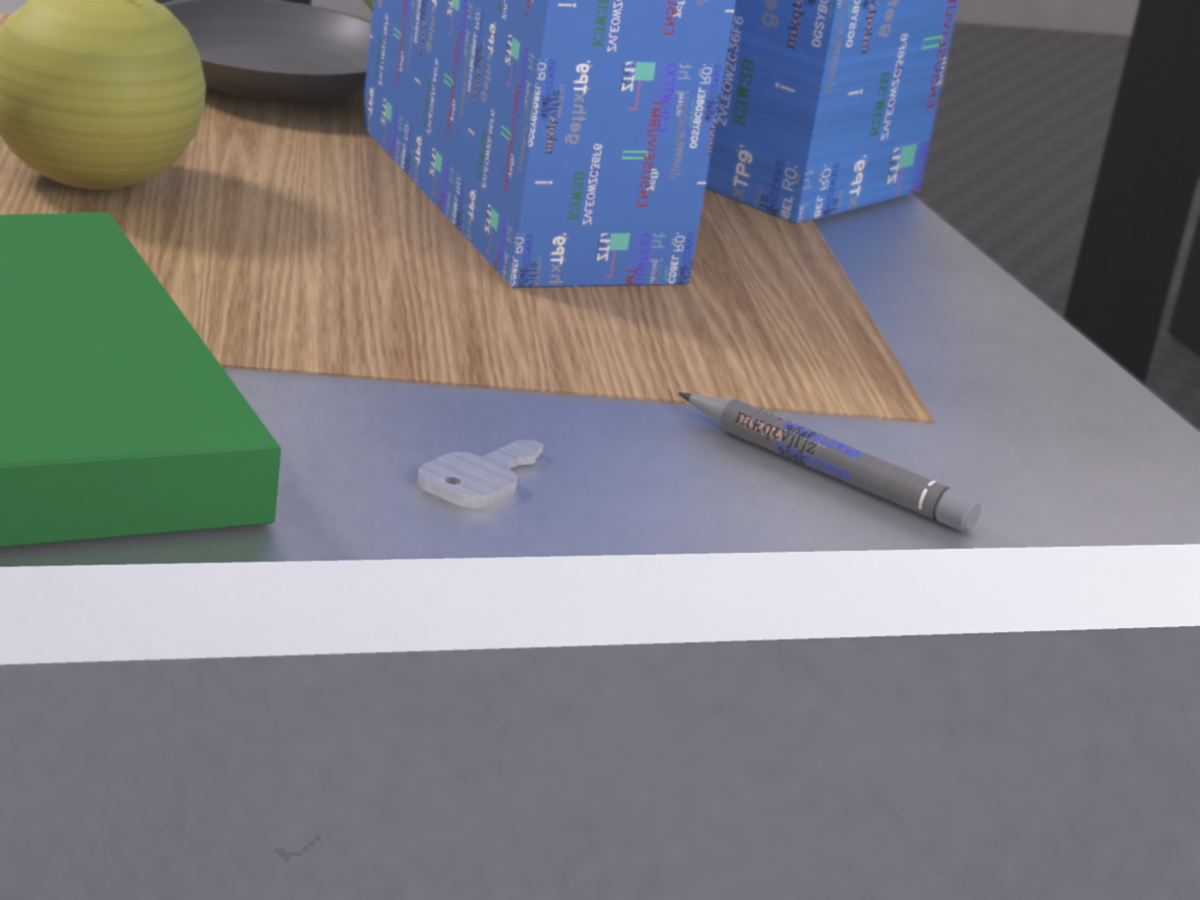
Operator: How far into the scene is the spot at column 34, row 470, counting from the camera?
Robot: Around 476 mm.
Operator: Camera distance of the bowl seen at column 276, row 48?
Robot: Around 854 mm.
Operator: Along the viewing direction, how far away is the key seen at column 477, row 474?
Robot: Around 541 mm.
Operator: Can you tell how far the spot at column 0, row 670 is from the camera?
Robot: Around 220 mm.
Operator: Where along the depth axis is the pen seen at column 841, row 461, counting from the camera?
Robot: Around 570 mm.
